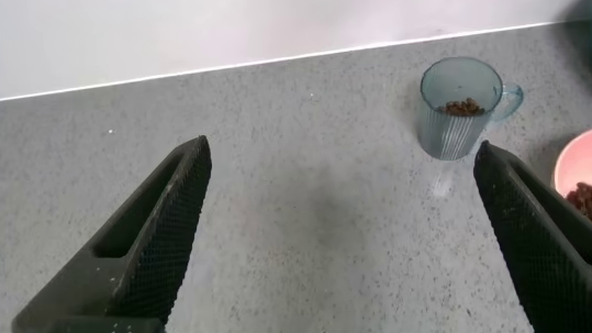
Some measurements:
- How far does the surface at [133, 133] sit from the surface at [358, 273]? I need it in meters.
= 0.422
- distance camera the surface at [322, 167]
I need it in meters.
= 0.487
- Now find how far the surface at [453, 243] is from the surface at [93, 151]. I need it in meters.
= 0.556
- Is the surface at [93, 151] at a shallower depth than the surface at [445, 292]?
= No
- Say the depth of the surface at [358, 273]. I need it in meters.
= 0.412
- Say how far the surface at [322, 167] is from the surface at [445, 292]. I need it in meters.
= 0.215
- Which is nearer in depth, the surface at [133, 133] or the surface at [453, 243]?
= surface at [453, 243]
